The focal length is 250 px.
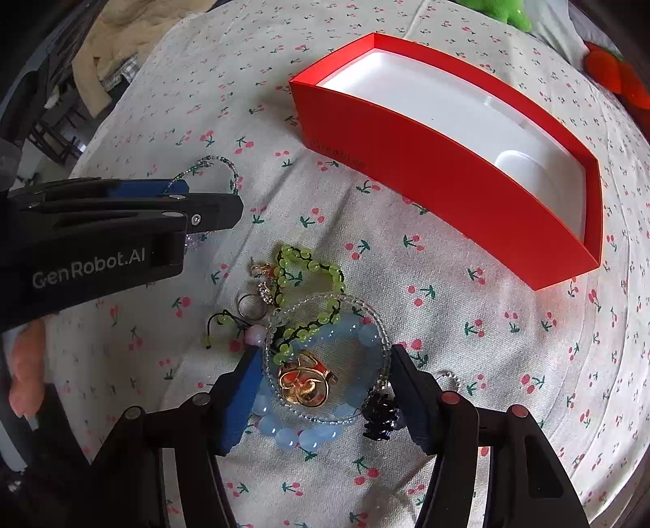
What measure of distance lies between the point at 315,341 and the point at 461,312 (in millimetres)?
77

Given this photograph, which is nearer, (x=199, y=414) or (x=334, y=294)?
(x=199, y=414)

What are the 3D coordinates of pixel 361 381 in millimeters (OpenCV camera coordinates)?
(17, 47, 117)

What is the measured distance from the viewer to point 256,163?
0.147m

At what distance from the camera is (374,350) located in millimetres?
119

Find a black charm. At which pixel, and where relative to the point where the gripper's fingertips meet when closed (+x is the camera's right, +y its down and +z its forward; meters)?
[380,418], offset (0.024, 0.026, -0.025)

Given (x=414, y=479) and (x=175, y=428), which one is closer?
(x=175, y=428)

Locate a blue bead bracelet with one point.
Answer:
(308,437)

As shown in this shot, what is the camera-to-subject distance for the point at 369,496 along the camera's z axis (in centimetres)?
9.6

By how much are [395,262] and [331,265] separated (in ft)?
0.110

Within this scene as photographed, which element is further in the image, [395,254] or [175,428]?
[395,254]

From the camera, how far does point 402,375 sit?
0.304ft

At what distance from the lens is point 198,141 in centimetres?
15.6

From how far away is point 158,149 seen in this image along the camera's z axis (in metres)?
0.165

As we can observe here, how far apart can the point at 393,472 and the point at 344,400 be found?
0.049m

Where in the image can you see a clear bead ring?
[377,317]

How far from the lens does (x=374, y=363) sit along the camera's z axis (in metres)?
0.118

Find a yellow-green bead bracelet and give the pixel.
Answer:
[320, 267]

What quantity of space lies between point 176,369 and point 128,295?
2.85 inches

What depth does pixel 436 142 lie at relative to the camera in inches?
3.35

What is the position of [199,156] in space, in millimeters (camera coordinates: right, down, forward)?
(-95, -98, 153)
